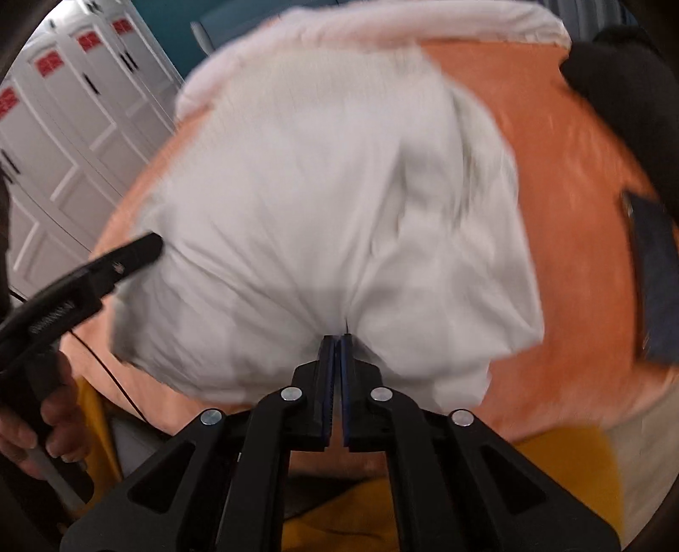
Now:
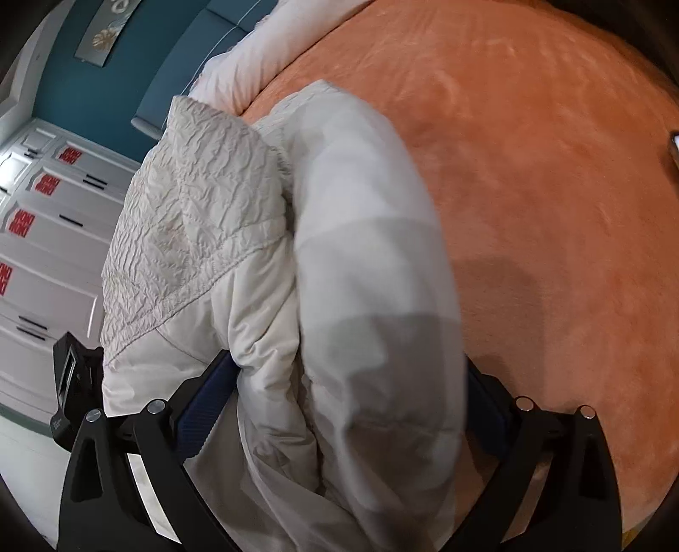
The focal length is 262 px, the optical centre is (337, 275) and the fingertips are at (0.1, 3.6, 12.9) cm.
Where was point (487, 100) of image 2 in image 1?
[525, 138]
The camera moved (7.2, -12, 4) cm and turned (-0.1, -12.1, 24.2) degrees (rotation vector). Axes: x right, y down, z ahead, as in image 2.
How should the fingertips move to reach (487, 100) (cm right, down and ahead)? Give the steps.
In image 1: (525, 138)
Lens distortion: too large to triangulate
Depth by eye ≈ 11.5 cm
Right of the camera ≈ 9.3 cm
Down from the camera ≈ -10.9 cm
From the fingertips = (right, down, depth) − fingertips = (9.3, -10.9, 11.5) − (0.1, 3.6, 12.9) = (9.2, -14.5, -1.4) cm
Between the fingers? no
